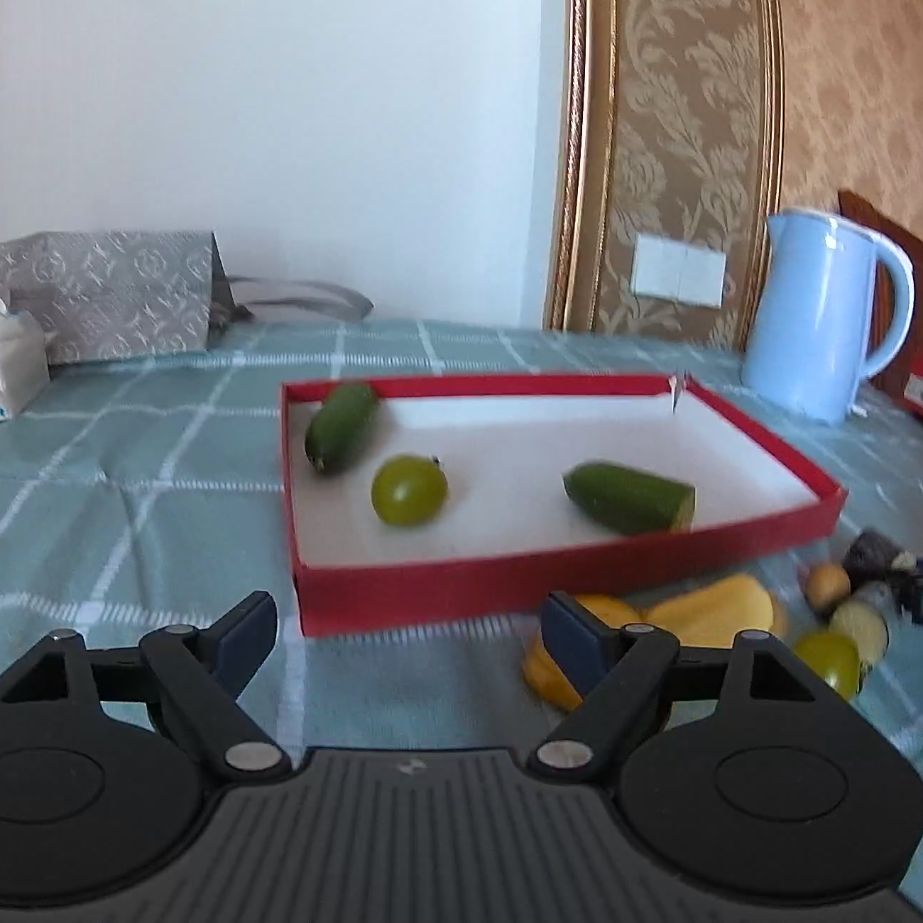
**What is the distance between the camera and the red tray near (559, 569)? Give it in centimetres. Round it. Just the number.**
19

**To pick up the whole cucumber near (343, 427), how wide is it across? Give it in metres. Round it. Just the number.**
0.03

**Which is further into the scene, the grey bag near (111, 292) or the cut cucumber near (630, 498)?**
grey bag

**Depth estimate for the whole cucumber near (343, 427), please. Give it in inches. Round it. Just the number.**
11

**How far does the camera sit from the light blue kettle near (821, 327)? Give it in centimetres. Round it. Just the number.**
44

